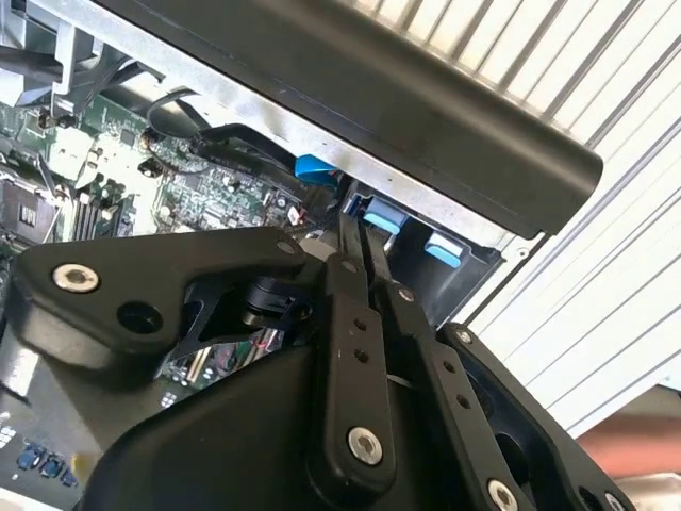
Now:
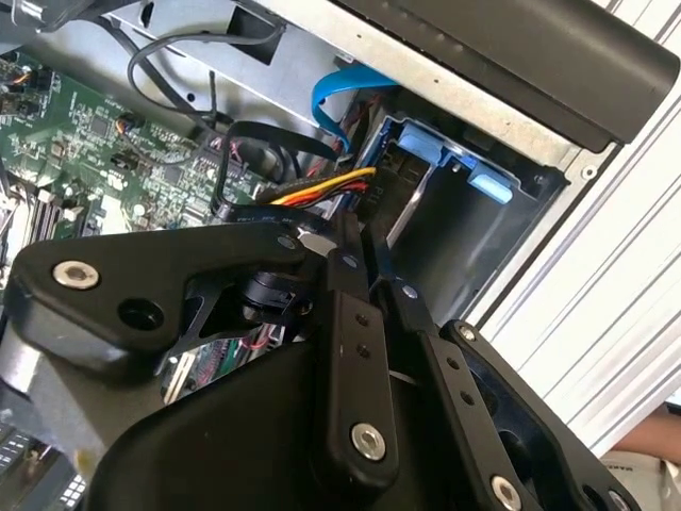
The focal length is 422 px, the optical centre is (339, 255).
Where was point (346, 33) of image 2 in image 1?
[313, 141]
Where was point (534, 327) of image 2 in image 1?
[522, 321]
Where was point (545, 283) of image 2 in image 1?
[534, 284]
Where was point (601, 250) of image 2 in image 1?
[590, 257]
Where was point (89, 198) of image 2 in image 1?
[123, 197]
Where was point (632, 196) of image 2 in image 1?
[624, 209]
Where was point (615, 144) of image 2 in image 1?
[544, 233]
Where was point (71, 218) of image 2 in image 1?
[108, 217]
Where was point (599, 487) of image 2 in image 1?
on the gripper
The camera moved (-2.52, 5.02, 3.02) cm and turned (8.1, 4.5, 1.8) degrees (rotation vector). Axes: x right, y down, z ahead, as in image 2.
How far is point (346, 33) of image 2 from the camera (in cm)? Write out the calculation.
In image 1: (313, 141)
Lens distortion: small
Without the rotation = (313, 141) rotated by (-8.1, -4.5, -1.8) degrees = (278, 204)
Disparity in y = 204 - 33 = 171 px
Pixels from centre = 204 - 255 = -51 px
Depth = (focal length * move down - pixels from centre * move ahead) / disparity = (422 * 5.02 - (-51) * 3.02) / 171 = (2118.44 - (-154.02)) / 171 = 2272.46 / 171 = 13.3 cm
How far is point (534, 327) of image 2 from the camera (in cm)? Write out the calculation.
In image 1: (522, 321)
Lens distortion: small
Without the rotation = (522, 321) rotated by (-8.1, -4.5, -1.8) degrees = (492, 376)
Disparity in y = 376 - 327 = 49 px
Pixels from centre = 376 - 255 = 121 px
Depth = (focal length * move down - pixels from centre * move ahead) / disparity = (422 * 5.02 - 121 * 3.02) / 49 = (2118.44 - 365.42) / 49 = 1753.02 / 49 = 35.8 cm
